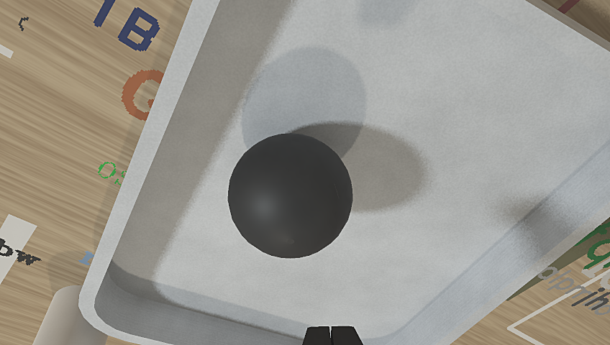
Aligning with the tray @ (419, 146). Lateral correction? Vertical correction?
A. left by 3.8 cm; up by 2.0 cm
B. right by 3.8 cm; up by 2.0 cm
B. right by 3.8 cm; up by 2.0 cm
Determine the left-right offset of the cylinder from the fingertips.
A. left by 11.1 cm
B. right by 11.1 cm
A. left by 11.1 cm
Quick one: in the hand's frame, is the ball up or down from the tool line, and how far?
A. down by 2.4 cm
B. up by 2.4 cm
B. up by 2.4 cm
